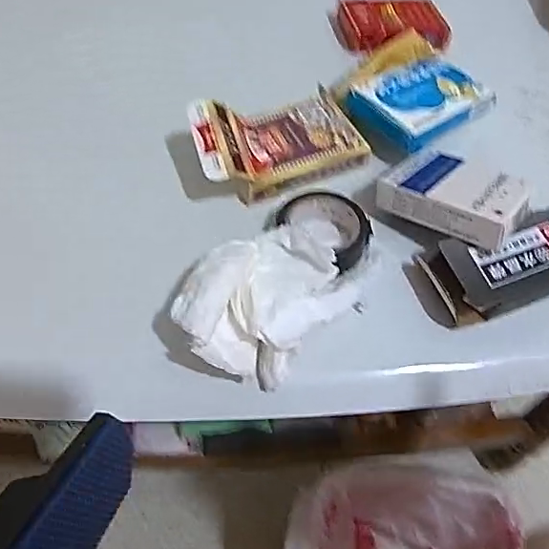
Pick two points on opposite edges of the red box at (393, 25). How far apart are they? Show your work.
Real size ≈ 10.0 cm
Edges: (333, 25), (449, 25)
Apparent size = 449 − 333 = 116 px
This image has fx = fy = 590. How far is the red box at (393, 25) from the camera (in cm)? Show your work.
Depth = focal length × real size ÷ apparent size = 590 × 10.0 ÷ 116 = 50.9 cm
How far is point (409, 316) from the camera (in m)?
0.337
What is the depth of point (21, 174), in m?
0.348
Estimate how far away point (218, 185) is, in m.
0.370
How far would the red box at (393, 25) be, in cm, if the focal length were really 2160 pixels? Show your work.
Depth = focal length × real size ÷ apparent size = 2160 × 10.0 ÷ 116 = 186.2 cm
